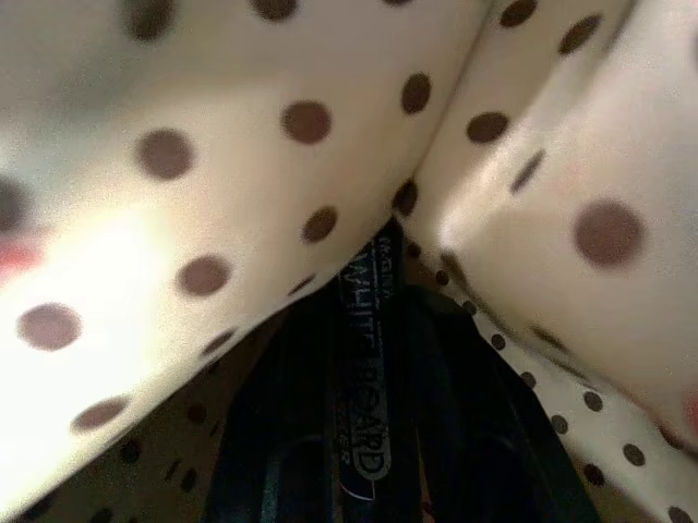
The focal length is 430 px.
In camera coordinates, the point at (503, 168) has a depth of 6 cm.
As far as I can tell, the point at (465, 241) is 7 cm from the camera.
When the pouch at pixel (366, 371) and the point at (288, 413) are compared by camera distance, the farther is the pouch at pixel (366, 371).
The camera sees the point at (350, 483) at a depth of 9 cm.
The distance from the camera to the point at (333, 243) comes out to 7 cm.
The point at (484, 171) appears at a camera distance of 6 cm.
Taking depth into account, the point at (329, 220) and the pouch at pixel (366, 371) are 4 cm apart.
